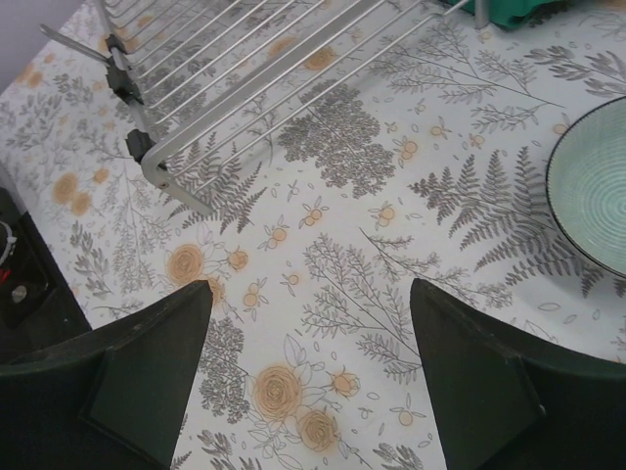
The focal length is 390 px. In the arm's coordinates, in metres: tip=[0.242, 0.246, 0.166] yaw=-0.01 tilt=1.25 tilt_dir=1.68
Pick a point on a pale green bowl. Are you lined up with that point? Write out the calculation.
Pale green bowl: pixel (597, 186)
Going straight down, the gripper lands at: (383, 333)
Offset right in the image ≈ 0.148 m
Offset up in the image ≈ 0.082 m
Image right, in the arm's axes = (cos(yaw), sin(yaw)) = (cos(-0.01), sin(-0.01)) = (1.000, -0.010)
Image up, in the arm's axes = (-sin(yaw), cos(yaw)) = (0.010, 1.000)
Move = offset right × image right + offset up × image up = 0.148 × (1.000, -0.010) + 0.082 × (0.010, 1.000) = (0.149, 0.081) m
New position = tip + move = (0.242, 0.246) + (0.149, 0.081) = (0.391, 0.327) m
Length of the move = √(0.149² + 0.081²) = 0.170 m
Lined up (within 0.02 m)? 0.170 ≥ 0.02, so no
